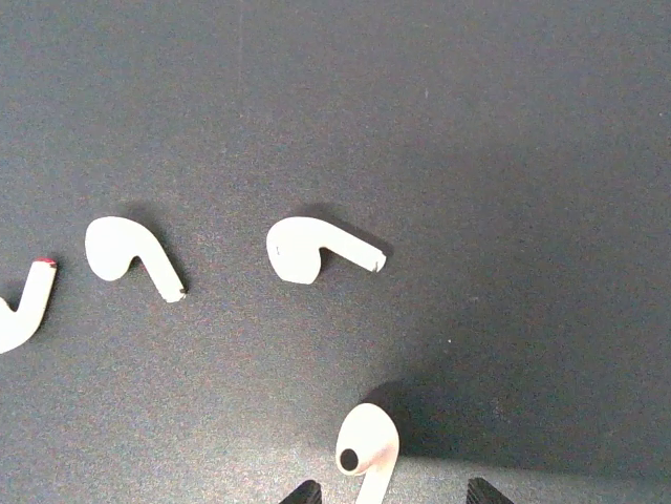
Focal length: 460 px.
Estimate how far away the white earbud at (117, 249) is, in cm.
13.4
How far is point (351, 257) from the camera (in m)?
0.126
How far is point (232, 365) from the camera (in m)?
0.132
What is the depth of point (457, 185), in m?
0.127
